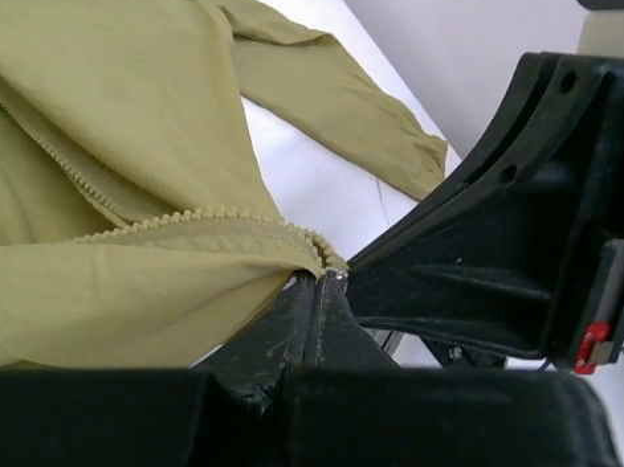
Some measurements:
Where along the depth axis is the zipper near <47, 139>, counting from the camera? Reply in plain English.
Approximately 27.5 cm.

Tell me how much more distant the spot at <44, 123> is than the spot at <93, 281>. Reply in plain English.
About 12.6 cm further away.

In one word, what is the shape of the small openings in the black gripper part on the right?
Round

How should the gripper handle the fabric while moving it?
Pull gently, avoiding snags.

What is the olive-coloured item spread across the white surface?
It appears to be a fabric garment.

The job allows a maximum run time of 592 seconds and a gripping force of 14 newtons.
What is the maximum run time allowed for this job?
The maximum run time allowed is 592 seconds.

